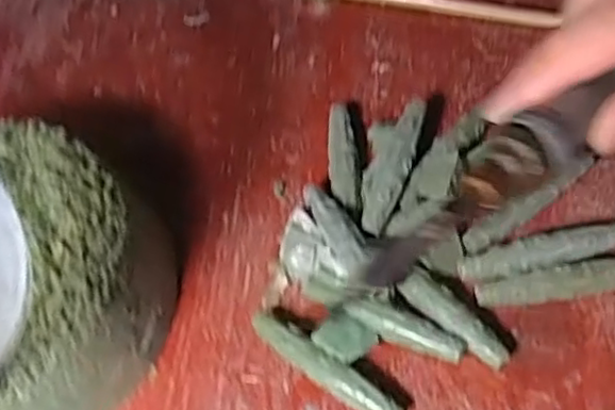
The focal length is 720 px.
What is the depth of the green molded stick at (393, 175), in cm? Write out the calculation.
Edge pixels: (405, 105), (379, 234)
Actual span ≈ 4.6 cm
Span in the image = √((405 - 379)² + (234 - 105)²) = 132 px
Depth = focal length × actual span / span in the image = 720 × 4.6 / 132 = 25.1 cm
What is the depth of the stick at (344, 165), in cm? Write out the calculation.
Edge pixels: (344, 103), (344, 207)
Actual span ≈ 3.8 cm
Span in the image = 207 - 103 = 104 px
Depth = focal length × actual span / span in the image = 720 × 3.8 / 104 = 26.3 cm
